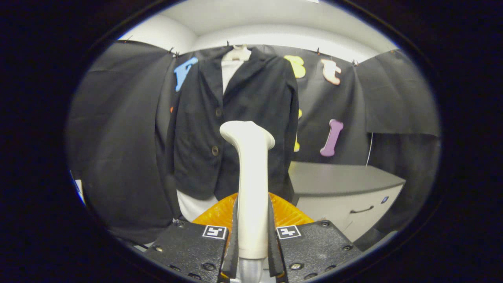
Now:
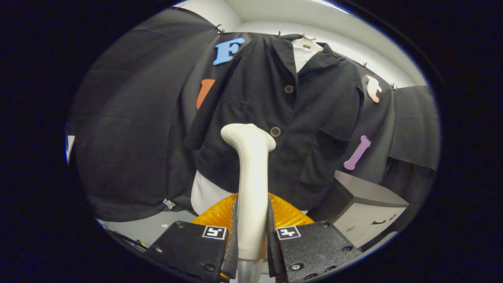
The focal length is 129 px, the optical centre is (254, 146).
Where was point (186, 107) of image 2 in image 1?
[163, 137]
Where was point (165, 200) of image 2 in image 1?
[174, 220]
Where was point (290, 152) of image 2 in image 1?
[231, 163]
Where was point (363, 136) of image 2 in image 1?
[331, 121]
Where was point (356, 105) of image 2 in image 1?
[287, 104]
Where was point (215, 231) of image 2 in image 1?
on the gripper
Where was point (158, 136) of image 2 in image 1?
[148, 166]
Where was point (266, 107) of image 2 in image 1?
[204, 132]
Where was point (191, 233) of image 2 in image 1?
on the gripper
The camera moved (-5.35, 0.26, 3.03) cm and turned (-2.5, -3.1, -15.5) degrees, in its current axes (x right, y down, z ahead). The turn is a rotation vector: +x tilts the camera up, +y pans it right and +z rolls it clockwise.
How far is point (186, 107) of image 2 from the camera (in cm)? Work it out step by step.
Same point in image 1: (163, 137)
Lens distortion: too large to triangulate
Depth ≈ 34.5 cm
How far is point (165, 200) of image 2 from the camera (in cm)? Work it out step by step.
Same point in image 1: (174, 220)
Lens distortion: too large to triangulate
Depth ≈ 38.5 cm
